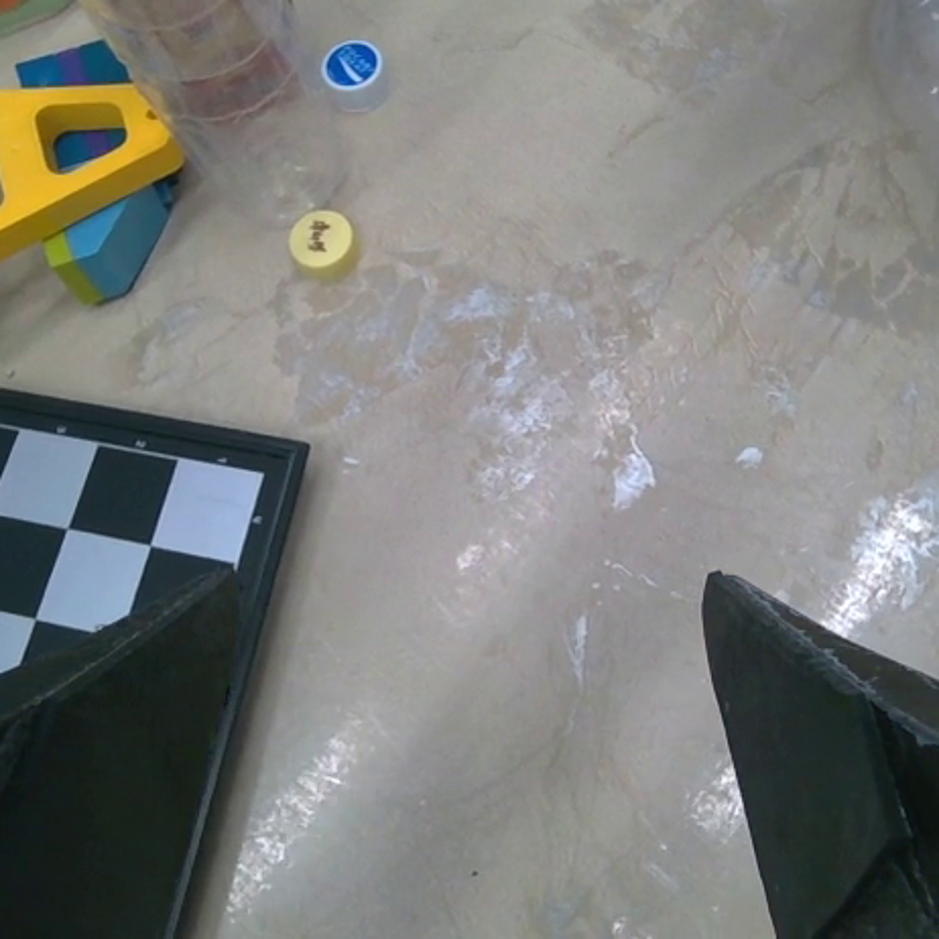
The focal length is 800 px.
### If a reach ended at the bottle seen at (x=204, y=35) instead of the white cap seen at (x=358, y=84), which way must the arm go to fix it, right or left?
right

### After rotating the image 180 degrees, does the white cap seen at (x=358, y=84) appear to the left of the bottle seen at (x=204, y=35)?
yes

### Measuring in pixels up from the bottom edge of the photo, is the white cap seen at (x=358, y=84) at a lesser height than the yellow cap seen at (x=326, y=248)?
no

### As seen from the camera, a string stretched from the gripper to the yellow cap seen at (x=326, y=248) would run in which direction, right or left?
left

